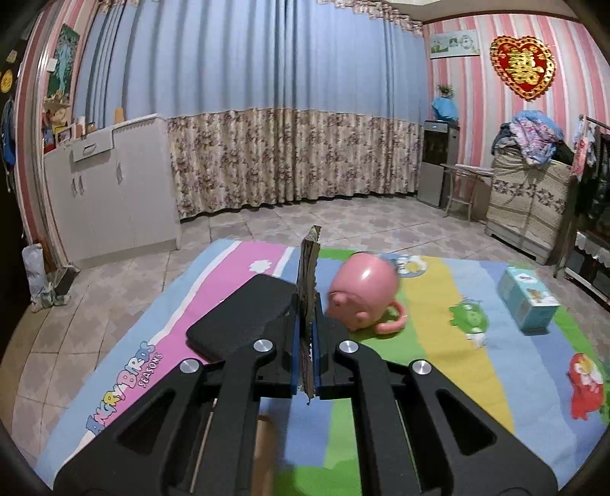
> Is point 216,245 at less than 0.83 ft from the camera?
No.
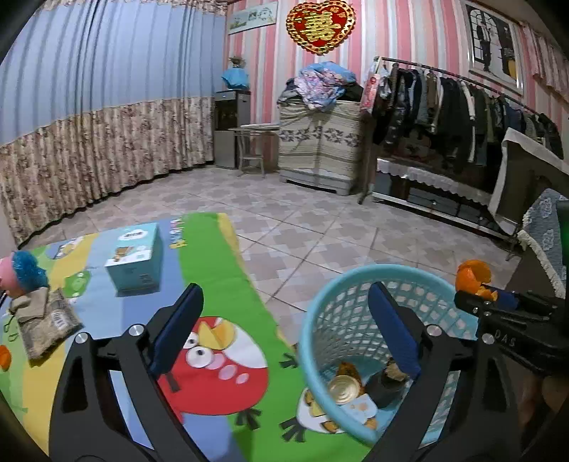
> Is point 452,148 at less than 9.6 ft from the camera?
Yes.
